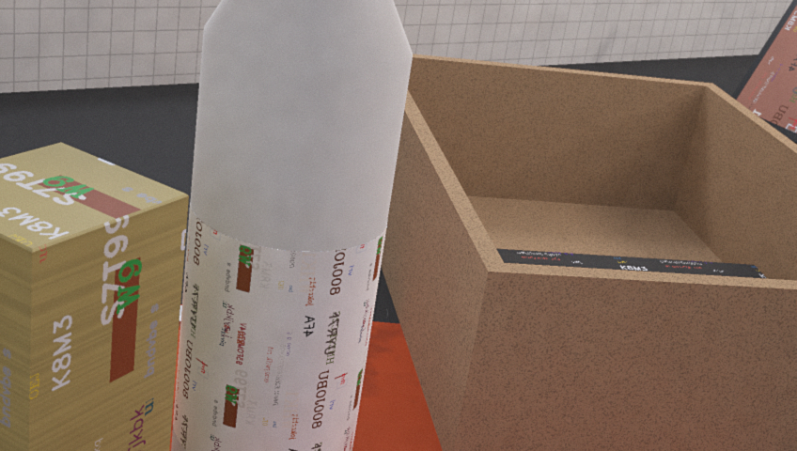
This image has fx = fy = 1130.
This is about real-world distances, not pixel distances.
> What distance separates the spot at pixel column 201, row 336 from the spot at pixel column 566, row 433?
Close to 8.6 inches.
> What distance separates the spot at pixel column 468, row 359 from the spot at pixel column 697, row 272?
Close to 10.2 inches.
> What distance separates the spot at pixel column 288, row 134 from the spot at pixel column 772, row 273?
Close to 20.4 inches.
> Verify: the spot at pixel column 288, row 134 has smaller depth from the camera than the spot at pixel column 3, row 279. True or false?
false
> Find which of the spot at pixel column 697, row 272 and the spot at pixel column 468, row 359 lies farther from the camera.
I think the spot at pixel column 697, row 272.
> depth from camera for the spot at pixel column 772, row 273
Maybe 33.2 inches.
